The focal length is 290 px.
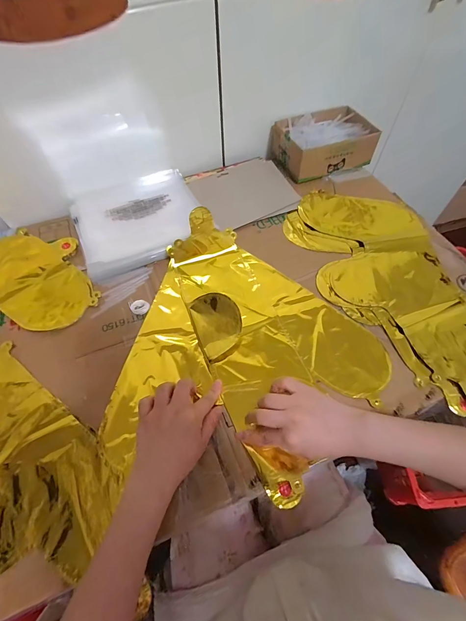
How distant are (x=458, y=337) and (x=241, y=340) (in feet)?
1.041

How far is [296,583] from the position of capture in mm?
362

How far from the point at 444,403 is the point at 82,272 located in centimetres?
58.1

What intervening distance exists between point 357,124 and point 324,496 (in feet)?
2.399

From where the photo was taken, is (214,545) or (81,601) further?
(214,545)

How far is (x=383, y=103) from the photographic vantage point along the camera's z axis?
76.0cm

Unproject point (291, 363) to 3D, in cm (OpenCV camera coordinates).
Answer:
(8.3, 7.6, 41.6)

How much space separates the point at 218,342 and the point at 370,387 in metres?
0.217

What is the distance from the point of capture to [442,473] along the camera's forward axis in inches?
12.05

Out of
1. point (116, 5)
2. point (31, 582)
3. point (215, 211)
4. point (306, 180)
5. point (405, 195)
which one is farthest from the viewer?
point (405, 195)

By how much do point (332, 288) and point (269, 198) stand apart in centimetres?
29.6

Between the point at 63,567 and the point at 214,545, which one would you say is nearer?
the point at 63,567

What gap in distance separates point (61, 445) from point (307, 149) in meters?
0.636

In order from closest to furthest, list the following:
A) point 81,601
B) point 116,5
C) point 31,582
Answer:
point 81,601 → point 31,582 → point 116,5

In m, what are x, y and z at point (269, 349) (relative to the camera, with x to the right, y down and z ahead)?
(0.053, 0.058, 0.428)

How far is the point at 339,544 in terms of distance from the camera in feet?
1.390

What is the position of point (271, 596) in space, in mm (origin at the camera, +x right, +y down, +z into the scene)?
(47, 344, 352)

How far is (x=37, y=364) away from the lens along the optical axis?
16.34 inches

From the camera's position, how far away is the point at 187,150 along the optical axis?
682mm

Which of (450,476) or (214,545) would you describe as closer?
(450,476)

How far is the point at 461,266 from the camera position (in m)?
0.506

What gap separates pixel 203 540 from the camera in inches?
16.54

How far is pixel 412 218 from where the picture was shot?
54.2 cm
